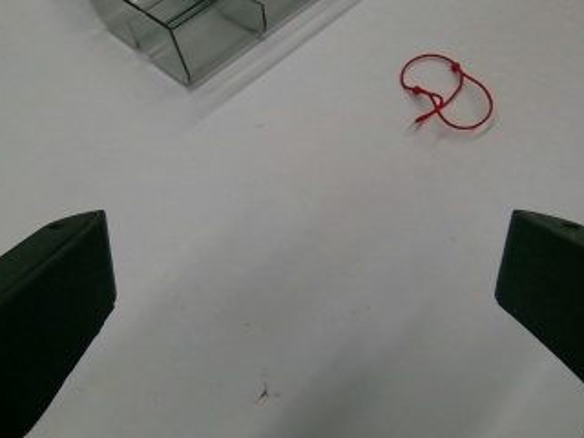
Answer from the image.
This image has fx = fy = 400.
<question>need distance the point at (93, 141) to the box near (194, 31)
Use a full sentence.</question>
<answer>The Euclidean distance from the point at (93, 141) to the box near (194, 31) measures 8.6 centimeters.</answer>
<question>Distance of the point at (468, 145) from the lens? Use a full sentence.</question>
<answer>The distance between the camera and the point at (468, 145) comes out to 19.8 centimeters.</answer>
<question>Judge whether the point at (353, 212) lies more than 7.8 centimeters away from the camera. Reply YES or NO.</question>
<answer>YES</answer>
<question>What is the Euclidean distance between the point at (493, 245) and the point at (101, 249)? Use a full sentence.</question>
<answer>Between the point at (493, 245) and the point at (101, 249), the distance is 15.3 centimeters.</answer>
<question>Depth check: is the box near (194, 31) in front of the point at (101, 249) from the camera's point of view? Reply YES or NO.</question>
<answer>NO</answer>
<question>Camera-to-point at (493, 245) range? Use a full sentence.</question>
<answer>In camera coordinates, the point at (493, 245) has a depth of 17.0 centimeters.</answer>
